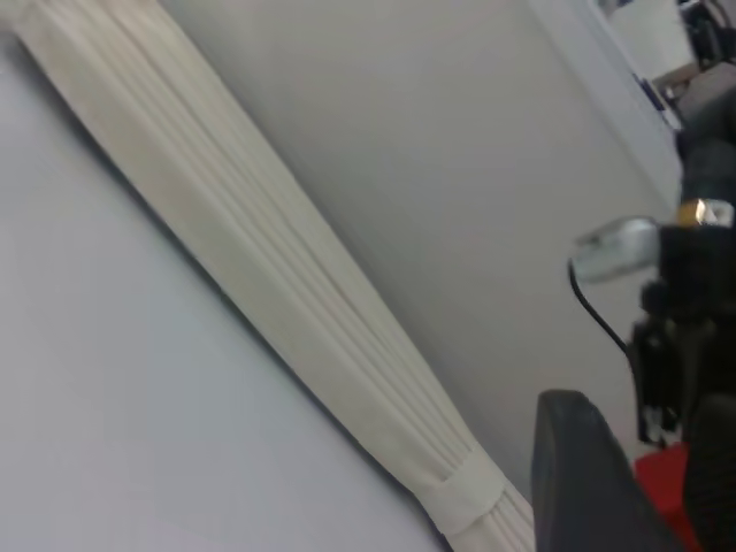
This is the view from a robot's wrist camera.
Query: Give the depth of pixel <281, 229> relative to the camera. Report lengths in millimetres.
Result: Close to 1299 mm.
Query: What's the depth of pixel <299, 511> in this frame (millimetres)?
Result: About 1106 mm.
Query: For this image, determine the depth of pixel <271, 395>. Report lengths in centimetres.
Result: It's 123.6 cm away.
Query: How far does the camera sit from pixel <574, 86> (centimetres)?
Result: Somewhere near 134.2 cm.
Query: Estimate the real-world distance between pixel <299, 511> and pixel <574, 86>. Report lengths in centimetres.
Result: It's about 91.2 cm.
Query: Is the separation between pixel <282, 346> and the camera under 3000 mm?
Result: Yes.
